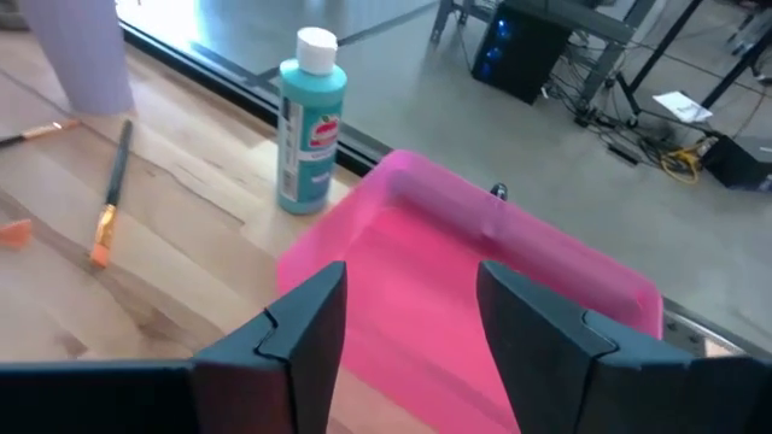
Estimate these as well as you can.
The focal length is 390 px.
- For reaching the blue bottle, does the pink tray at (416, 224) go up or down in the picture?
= up
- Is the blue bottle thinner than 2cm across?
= no
